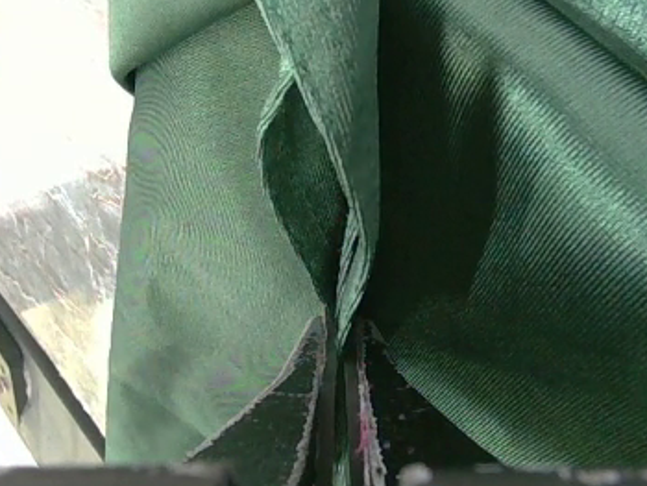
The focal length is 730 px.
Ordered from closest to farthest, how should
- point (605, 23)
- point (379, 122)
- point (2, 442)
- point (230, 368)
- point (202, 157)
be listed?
1. point (605, 23)
2. point (379, 122)
3. point (202, 157)
4. point (230, 368)
5. point (2, 442)

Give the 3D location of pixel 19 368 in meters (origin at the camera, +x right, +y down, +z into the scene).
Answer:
(-0.170, 0.070, 0.412)

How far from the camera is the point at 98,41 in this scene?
0.20 meters

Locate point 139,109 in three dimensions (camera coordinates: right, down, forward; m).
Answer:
(-0.042, -0.030, 0.166)

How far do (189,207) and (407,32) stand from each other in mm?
77

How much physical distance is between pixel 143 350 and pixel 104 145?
0.214 ft

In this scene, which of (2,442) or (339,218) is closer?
(339,218)

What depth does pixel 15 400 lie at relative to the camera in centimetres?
42.6

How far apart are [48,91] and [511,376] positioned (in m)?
0.19

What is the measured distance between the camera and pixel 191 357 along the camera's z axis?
7.67 inches

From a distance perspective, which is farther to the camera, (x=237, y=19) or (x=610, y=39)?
(x=237, y=19)

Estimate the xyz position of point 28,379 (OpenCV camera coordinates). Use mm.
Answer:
(-167, 78, 417)

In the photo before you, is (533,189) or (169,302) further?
(169,302)

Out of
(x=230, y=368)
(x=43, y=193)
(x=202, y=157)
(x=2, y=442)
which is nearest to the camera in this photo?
(x=202, y=157)

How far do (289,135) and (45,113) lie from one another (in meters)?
0.16

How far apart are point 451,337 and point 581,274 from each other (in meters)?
0.03

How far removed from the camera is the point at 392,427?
0.09 meters

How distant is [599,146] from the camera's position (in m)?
0.09

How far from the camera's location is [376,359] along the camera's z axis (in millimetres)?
118

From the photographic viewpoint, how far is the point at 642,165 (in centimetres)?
9.0

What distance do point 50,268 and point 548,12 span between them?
26.6 centimetres

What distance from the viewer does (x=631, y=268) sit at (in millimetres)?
94

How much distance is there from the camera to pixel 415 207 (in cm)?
12.2
